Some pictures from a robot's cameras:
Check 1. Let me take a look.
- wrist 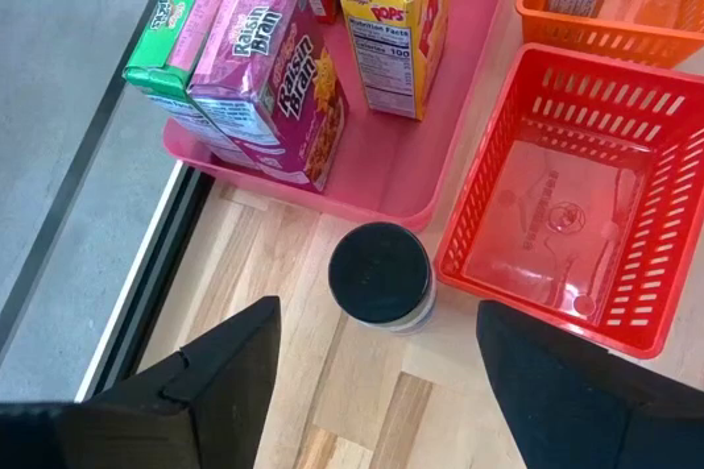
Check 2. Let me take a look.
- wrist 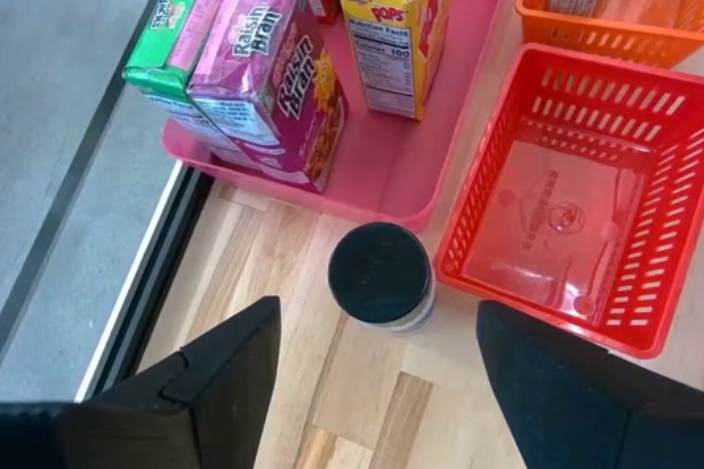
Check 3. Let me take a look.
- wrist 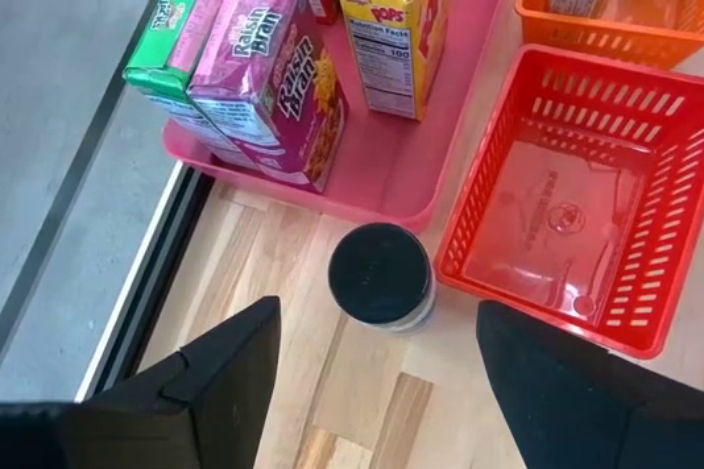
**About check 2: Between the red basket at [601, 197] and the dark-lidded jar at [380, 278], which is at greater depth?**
The red basket.

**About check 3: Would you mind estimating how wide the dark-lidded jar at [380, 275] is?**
46 millimetres.

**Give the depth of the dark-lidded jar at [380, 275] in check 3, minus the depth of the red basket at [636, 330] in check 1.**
-33 millimetres.

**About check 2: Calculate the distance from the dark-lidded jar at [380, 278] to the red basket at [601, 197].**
182 millimetres.

